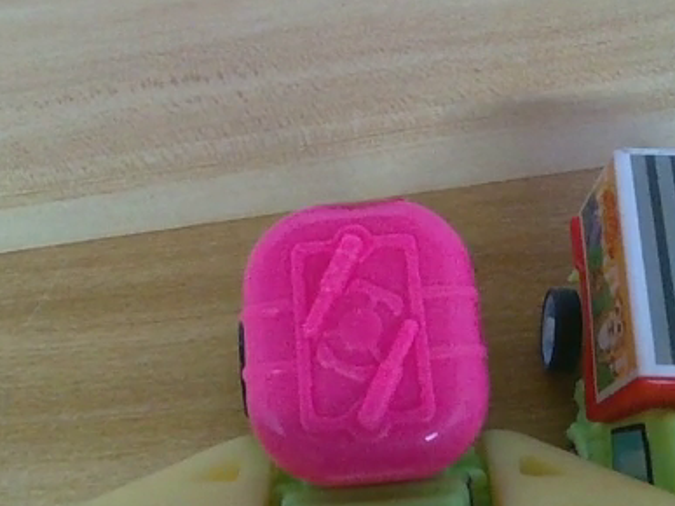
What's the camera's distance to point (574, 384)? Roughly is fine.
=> Approximately 107 mm.
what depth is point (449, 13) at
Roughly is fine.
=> 141 mm from the camera.
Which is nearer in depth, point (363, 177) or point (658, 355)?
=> Point (658, 355) is closer to the camera.
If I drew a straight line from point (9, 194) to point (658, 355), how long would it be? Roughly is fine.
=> My estimate is 118 mm.
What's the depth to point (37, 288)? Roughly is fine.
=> Point (37, 288) sits about 125 mm away.
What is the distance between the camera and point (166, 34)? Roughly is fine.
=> Depth: 146 mm.
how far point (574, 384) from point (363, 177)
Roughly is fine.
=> Roughly 52 mm in a straight line.
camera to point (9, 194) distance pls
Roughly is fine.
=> It's about 133 mm away.
